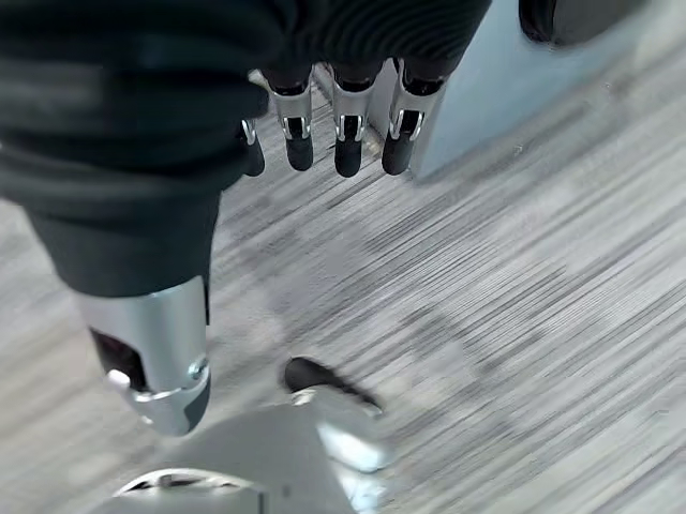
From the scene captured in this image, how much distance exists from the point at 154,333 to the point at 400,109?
12.6 centimetres

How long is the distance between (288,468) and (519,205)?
53.7 centimetres

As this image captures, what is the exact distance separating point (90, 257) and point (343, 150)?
0.144m

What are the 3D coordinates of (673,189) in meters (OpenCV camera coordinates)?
(0.556, -0.135, 0.534)

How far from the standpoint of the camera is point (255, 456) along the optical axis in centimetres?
20.5

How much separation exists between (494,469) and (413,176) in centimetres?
48.1

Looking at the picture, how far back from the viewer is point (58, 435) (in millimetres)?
593

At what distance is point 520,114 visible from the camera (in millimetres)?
590

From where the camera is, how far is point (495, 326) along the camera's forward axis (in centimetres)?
52.9

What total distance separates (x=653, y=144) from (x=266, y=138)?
659 millimetres

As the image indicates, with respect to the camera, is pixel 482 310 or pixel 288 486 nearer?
pixel 288 486

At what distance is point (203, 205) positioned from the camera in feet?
0.221

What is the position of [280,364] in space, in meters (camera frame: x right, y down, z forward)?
(-0.077, 0.154, 0.568)

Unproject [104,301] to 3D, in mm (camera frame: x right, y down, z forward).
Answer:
(-44, 6, 67)

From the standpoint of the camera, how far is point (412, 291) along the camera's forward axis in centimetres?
55.1

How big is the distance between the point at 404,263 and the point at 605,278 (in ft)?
1.004

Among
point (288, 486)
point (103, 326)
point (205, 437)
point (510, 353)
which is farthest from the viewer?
point (510, 353)

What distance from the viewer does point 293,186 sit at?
617 millimetres

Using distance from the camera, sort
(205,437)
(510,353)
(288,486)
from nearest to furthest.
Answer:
(288,486), (205,437), (510,353)

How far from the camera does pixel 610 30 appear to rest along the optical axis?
486 millimetres

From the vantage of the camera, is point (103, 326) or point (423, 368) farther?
point (423, 368)

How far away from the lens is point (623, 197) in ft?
1.774

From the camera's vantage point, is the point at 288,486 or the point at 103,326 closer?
the point at 103,326
